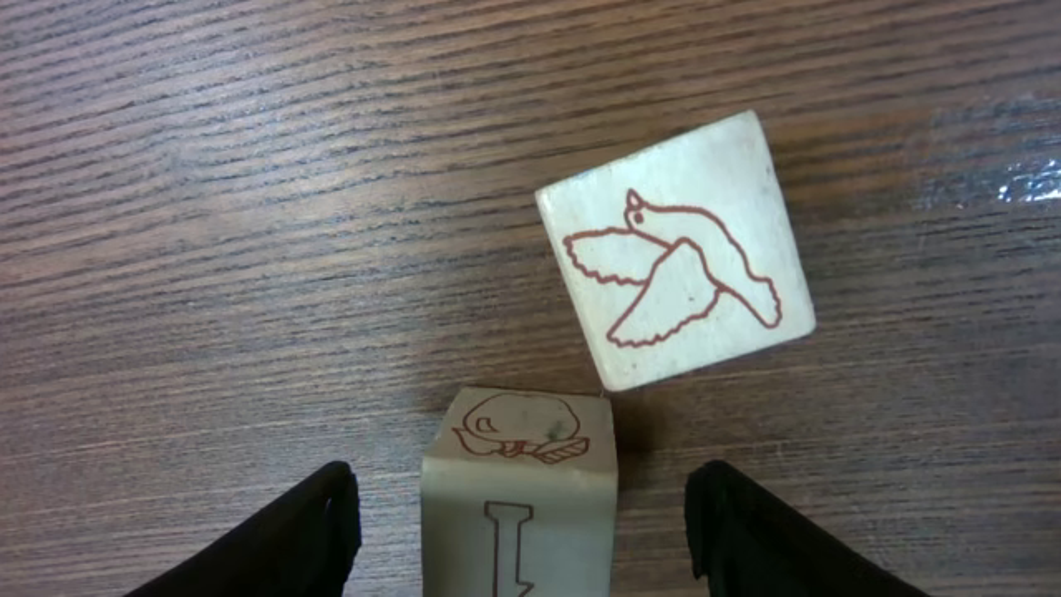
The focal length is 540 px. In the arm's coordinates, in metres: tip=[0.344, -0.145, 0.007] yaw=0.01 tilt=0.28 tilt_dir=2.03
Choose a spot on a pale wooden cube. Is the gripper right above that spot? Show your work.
Pale wooden cube: at (521, 471)
Spot straight below the gripper: (525, 490)
Error right in the image ≈ 0.001 m
Error up in the image ≈ 0.011 m
Image right, in the arm's axes = (cos(yaw), sin(yaw)) = (cos(0.01), sin(0.01)) = (1.000, 0.010)
Image up, in the arm's axes = (-sin(yaw), cos(yaw)) = (-0.010, 1.000)
Move = error right × image right + error up × image up = 0.001 × (1.000, 0.010) + 0.011 × (-0.010, 1.000) = (0.001, 0.011) m
Target = tip + move = (0.344, -0.145) + (0.001, 0.011) = (0.345, -0.134) m
Distance to move = √(0.001² + 0.011²) = 0.011 m
Lined up (within 0.02 m)? 0.011 < 0.02, so yes
